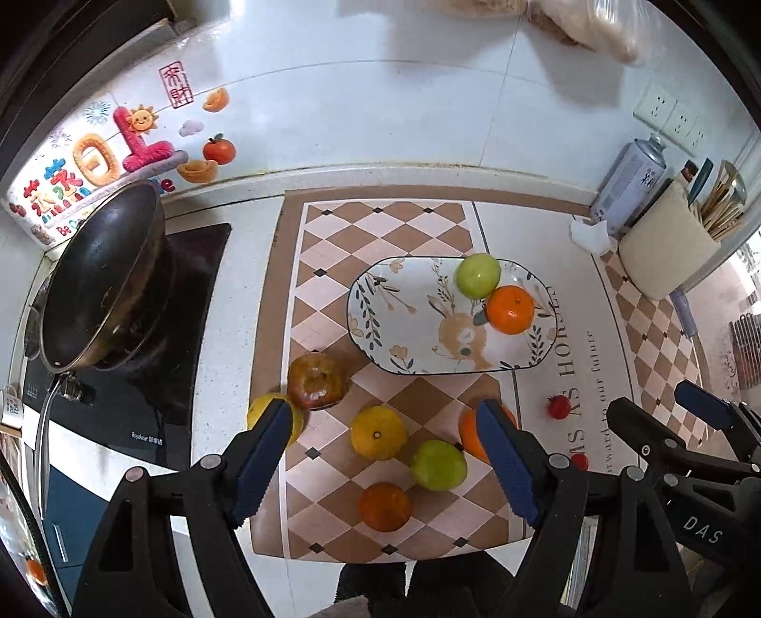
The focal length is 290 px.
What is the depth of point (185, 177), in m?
0.404
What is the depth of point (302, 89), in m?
0.302
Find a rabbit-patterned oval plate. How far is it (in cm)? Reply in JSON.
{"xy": [404, 304], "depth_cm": 37.9}
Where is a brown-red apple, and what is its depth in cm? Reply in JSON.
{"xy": [317, 381], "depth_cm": 28.9}
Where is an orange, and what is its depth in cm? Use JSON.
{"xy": [510, 309], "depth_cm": 32.6}
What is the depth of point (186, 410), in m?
0.319
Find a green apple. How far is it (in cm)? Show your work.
Position in the image: (478, 275)
Opposite edges: (461, 261), (494, 289)
Span in the image = √((494 − 461)² + (289 − 261)²) = 43 px
Physical span ≈ 5.4 cm
Depth = focal length × physical span ÷ span in the image = 290 × 5.4 ÷ 43 = 36.4 cm
